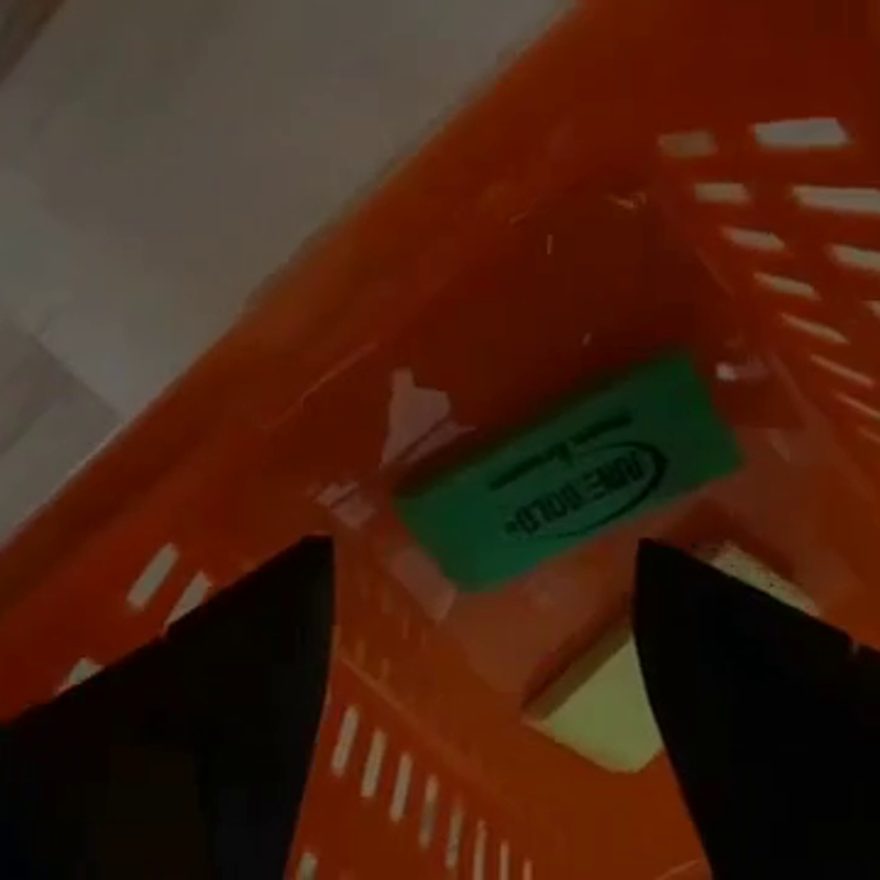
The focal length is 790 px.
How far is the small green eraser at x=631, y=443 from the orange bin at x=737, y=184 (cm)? 3.7cm
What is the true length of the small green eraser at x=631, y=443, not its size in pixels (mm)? 46mm
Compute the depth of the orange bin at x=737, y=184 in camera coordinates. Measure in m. 0.087m
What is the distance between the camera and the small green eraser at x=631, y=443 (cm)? 11.1cm
